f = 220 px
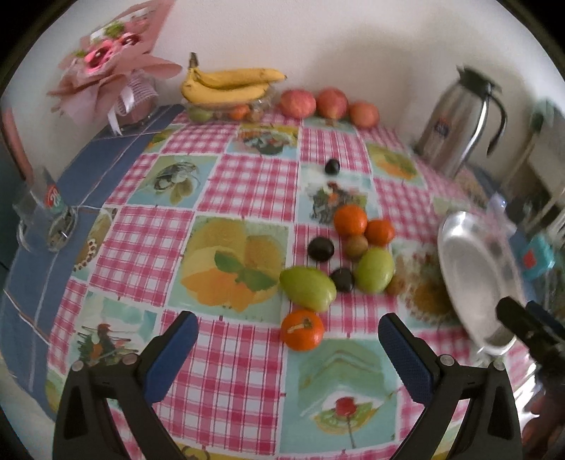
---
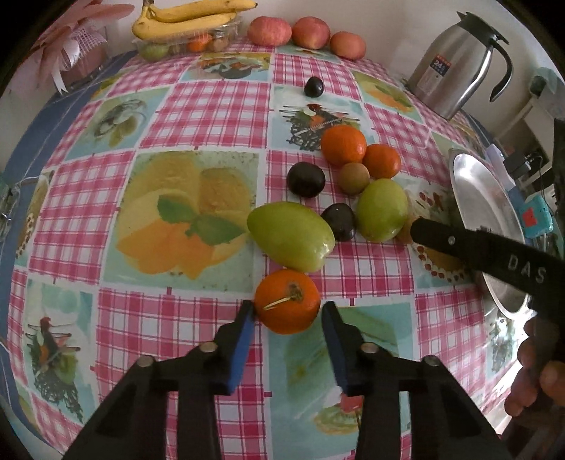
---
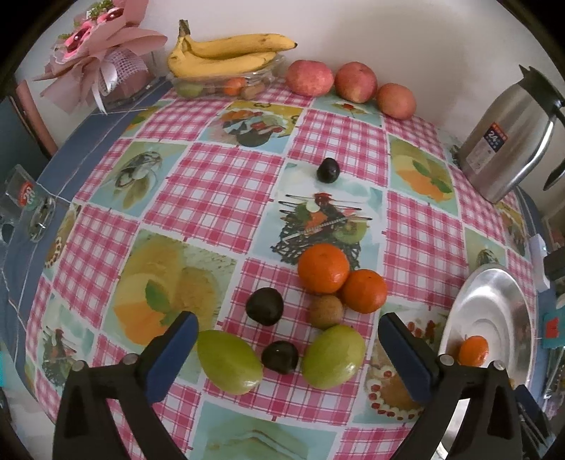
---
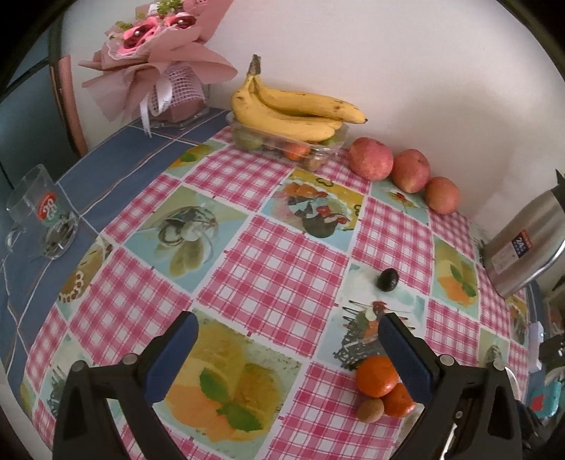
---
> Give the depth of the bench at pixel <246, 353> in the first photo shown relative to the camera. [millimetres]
176
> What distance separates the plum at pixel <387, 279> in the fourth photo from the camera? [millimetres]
218
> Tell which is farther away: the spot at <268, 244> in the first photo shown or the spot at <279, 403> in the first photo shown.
spot at <268, 244> in the first photo shown
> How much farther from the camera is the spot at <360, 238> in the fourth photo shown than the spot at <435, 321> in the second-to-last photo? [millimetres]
92
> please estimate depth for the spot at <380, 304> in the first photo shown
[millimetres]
213
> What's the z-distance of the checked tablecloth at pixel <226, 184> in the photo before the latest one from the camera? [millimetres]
216
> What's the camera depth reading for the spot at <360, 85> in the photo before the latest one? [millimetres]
266
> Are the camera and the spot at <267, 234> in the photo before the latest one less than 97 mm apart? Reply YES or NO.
NO
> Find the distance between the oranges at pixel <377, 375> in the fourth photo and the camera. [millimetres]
151
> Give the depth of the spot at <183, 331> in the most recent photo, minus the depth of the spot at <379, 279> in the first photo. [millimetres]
-112
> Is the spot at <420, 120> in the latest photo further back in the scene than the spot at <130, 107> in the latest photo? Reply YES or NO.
YES
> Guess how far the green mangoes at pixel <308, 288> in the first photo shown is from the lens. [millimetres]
183
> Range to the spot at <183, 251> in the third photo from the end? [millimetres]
134
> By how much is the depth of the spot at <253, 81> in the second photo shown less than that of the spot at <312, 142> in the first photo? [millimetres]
145
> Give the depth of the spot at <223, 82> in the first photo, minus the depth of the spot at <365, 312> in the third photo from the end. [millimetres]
189
